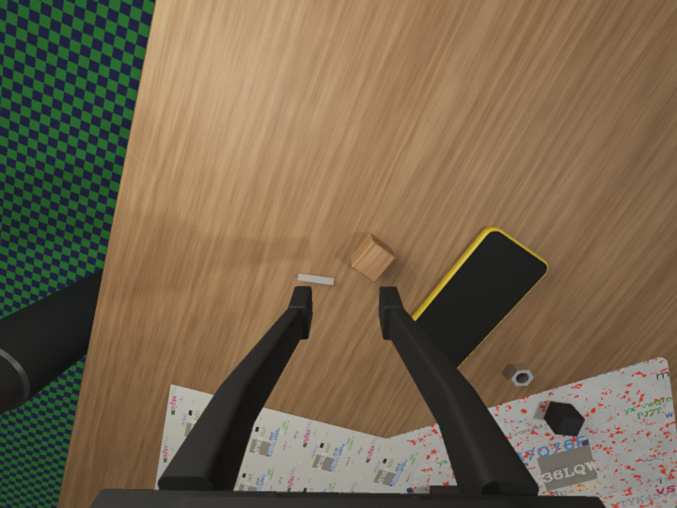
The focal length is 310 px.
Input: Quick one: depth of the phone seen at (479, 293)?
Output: Looks like 29.0cm.
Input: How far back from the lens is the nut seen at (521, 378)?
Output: The depth is 32.4cm.
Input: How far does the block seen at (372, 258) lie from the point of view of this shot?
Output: Close to 25.9cm.
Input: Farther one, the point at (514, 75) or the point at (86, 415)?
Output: The point at (86, 415) is the more distant one.
